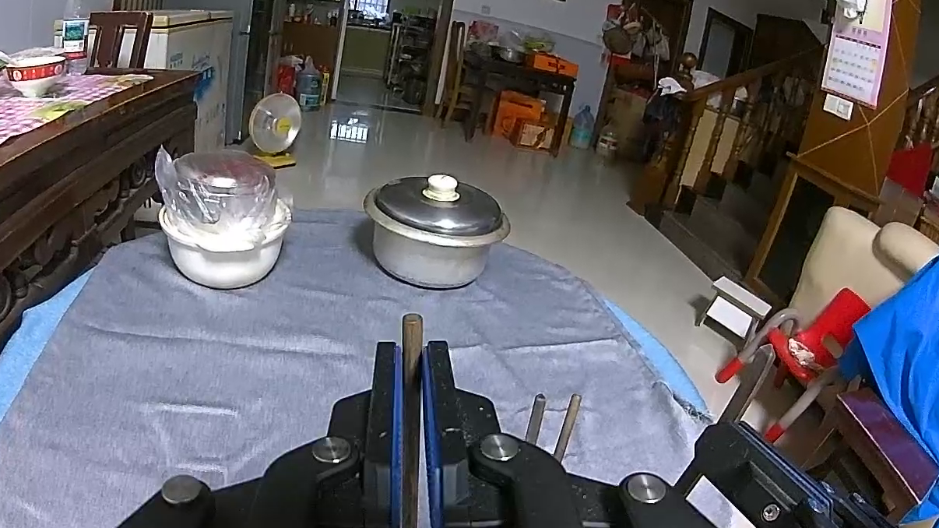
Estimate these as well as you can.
Q: To put the white bowl at (216, 269) dead centre, is aiming the camera a bit more to the left the correct fix?
1) no 2) yes
A: 2) yes
Q: To tow the dark wooden sideboard at (47, 184) toward the nearer side edge of the picture, do you pull it right?
1) yes 2) no
A: 2) no
